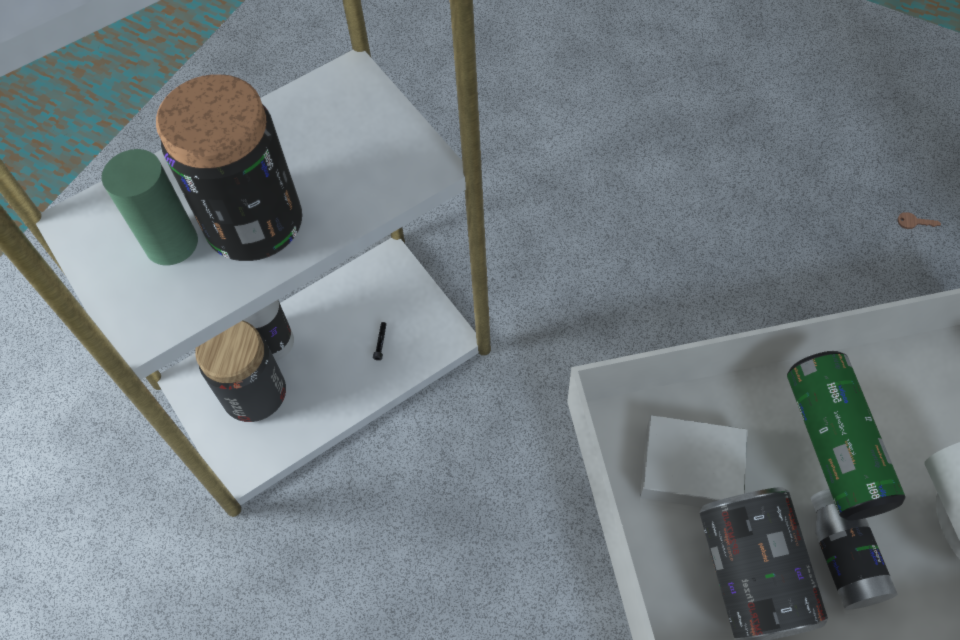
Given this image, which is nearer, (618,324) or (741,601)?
(741,601)

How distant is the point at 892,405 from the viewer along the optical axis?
2.938 ft

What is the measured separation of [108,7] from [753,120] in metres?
0.799

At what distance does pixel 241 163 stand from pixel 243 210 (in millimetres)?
40

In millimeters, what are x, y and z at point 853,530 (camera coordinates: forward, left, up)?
(796, -309, -174)

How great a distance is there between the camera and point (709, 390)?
2.982 ft

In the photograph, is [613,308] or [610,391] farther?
[613,308]

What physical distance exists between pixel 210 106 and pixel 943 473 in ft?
2.055

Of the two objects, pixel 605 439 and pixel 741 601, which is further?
pixel 605 439

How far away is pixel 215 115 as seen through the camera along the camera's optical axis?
0.575 metres

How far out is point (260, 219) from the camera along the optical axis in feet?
2.046

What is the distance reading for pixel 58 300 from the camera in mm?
529

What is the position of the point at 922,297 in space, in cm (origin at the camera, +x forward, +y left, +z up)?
(86.8, -39.8, 2.0)

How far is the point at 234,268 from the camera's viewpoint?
2.175 feet

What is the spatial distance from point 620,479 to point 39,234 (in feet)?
1.706

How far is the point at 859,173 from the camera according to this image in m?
1.028

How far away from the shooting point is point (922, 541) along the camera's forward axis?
834 millimetres
